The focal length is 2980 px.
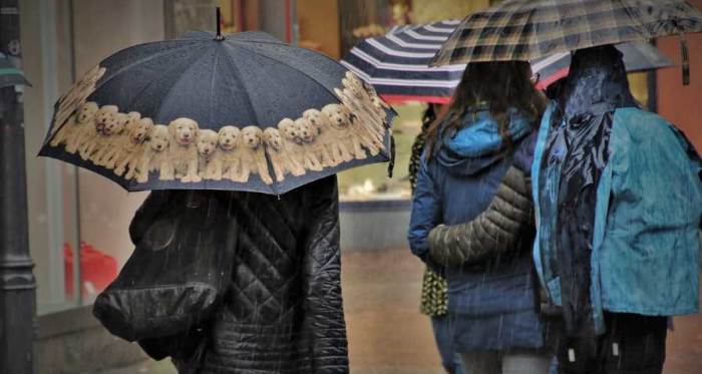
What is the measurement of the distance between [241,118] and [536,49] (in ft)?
6.70

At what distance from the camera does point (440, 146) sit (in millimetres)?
13000

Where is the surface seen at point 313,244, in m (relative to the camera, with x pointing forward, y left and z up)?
(10.63, 0.13, -0.20)

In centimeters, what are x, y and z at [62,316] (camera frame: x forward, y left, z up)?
(2116, 204, -92)

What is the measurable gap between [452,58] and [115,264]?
32.6 feet

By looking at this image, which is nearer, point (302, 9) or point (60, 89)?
point (60, 89)

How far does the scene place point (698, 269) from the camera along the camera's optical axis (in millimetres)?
10922

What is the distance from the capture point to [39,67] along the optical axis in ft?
68.5

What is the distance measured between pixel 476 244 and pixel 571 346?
105 centimetres

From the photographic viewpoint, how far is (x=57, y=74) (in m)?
21.2

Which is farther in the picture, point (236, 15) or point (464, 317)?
point (236, 15)

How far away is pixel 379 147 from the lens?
36.2 feet

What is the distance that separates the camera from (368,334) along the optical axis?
80.8 feet

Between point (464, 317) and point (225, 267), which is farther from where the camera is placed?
point (464, 317)

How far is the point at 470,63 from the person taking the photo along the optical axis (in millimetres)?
13164

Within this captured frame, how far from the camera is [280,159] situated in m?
10.4

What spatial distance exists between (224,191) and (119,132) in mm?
491

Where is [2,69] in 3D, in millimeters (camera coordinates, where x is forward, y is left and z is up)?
(14766, 1725, 581)

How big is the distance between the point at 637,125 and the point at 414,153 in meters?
5.98

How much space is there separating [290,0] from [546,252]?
1872 cm

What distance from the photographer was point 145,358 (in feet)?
73.4

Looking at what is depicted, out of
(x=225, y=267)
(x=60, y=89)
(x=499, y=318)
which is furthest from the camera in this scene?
(x=60, y=89)

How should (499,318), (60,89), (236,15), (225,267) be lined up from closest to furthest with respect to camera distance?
1. (225,267)
2. (499,318)
3. (60,89)
4. (236,15)
